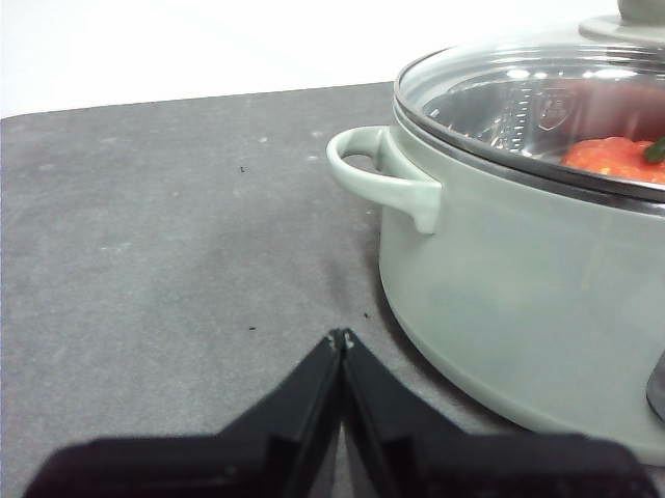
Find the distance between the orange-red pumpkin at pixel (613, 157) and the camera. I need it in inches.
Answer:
9.9 inches
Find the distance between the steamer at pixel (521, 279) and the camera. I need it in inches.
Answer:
7.1 inches
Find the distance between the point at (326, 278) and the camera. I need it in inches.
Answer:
13.6 inches
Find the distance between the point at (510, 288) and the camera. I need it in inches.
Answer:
7.3 inches
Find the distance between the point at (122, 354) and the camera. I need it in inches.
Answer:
11.3 inches
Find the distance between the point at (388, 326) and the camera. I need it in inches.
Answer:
11.9 inches
